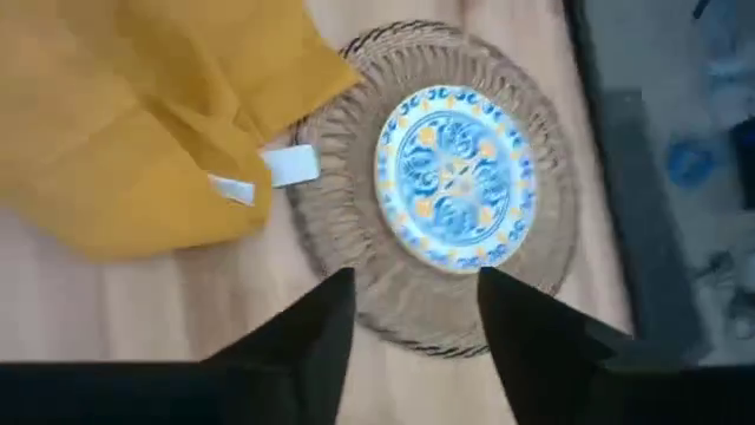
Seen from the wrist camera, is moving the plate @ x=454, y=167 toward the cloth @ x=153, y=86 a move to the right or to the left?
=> left
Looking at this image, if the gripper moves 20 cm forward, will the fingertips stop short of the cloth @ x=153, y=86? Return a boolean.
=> true
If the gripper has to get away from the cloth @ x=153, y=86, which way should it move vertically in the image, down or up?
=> down
